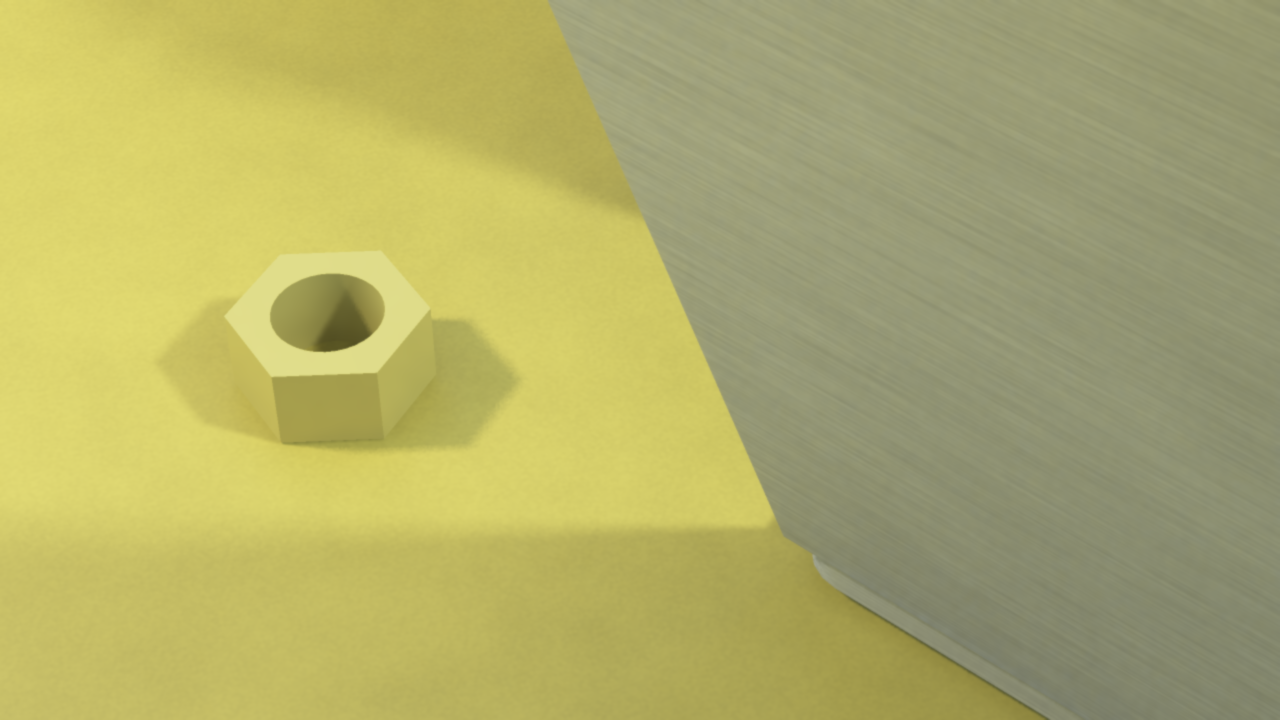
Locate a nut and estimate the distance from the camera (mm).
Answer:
(327, 313), 408 mm

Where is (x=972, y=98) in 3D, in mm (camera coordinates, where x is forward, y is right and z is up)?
(226, 27, 21)

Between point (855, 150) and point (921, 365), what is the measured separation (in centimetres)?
4.0

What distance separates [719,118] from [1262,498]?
6.3 centimetres

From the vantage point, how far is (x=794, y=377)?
315mm

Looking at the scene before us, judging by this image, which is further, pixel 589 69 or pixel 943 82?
pixel 589 69

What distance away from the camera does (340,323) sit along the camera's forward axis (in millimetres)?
409

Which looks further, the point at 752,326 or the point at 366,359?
the point at 366,359

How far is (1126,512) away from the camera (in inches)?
11.05

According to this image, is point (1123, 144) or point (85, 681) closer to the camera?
point (1123, 144)

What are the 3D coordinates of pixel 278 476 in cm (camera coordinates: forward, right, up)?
(39.2, -5.1, -1.7)

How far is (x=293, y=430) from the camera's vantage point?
0.395 meters

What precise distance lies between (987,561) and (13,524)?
143 mm

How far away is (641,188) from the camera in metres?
0.297

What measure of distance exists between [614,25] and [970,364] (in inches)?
1.94

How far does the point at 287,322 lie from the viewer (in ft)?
1.326

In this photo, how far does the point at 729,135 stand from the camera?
26.8cm

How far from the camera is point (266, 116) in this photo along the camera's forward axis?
1.475ft
